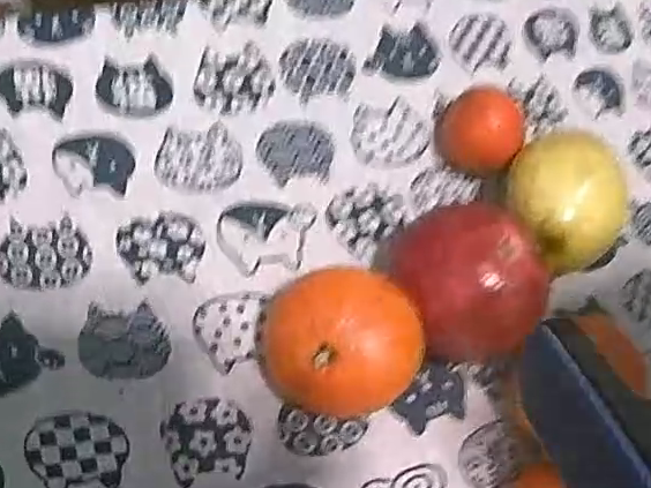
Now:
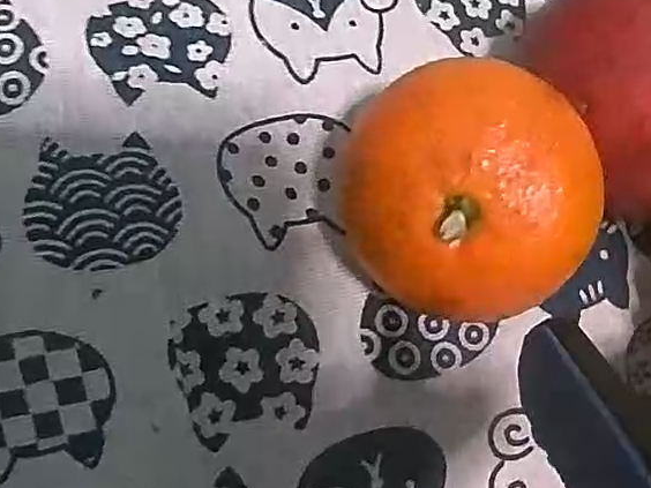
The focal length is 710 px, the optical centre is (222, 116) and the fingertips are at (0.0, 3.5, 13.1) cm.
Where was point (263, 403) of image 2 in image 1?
[216, 463]
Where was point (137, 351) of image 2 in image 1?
[142, 427]
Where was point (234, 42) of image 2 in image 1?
[207, 247]
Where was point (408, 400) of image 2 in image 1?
[306, 468]
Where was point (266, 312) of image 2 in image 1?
[219, 410]
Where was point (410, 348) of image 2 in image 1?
[308, 437]
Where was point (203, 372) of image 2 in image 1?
[180, 442]
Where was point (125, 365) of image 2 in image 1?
[134, 435]
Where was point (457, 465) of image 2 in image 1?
out of view
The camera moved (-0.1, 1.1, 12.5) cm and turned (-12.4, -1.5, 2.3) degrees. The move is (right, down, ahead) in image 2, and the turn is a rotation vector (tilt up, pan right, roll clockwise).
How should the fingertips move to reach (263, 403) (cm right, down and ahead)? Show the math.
Same point in image 1: (216, 463)
Lens distortion: too large to triangulate
Depth ≈ 16.1 cm
Right of the camera ≈ 1.0 cm
Down from the camera ≈ 6.9 cm
From the fingertips = (right, down, depth) − fingertips = (1.0, 6.9, 16.1) − (0.0, 3.5, 13.1) = (1.0, 3.4, 3.0) cm
Is that point where the fingertips would close? no
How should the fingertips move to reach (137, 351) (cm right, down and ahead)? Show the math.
Same point in image 1: (142, 427)
Lens distortion: too large to triangulate
Depth ≈ 15.9 cm
Right of the camera ≈ -2.0 cm
Down from the camera ≈ 5.5 cm
From the fingertips = (right, down, depth) − fingertips = (-2.0, 5.5, 15.9) − (0.0, 3.5, 13.1) = (-2.0, 2.0, 2.8) cm
Is that point where the fingertips would close? no
